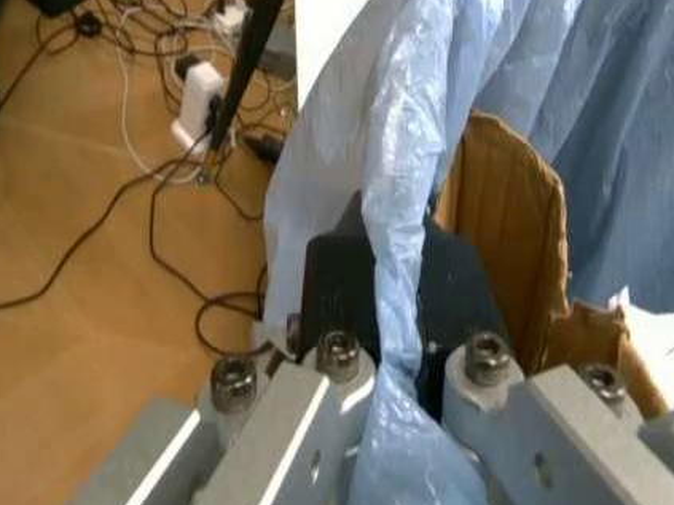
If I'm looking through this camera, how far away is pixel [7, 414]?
About 89.6 cm.
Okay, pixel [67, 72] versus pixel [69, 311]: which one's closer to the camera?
Pixel [69, 311].
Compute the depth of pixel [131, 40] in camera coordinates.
About 148.4 cm.
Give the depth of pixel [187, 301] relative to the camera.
About 114.3 cm.
